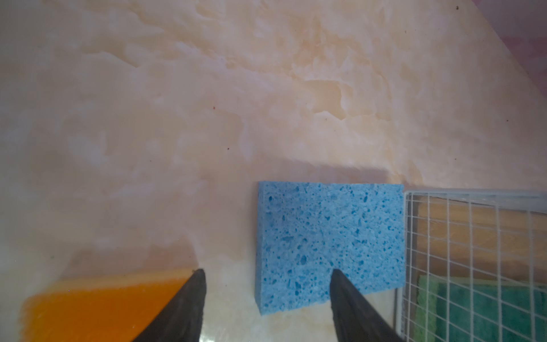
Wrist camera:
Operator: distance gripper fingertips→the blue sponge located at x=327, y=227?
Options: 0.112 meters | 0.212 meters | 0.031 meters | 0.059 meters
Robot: 0.059 meters
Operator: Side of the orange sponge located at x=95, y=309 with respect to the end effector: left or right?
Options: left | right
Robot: left
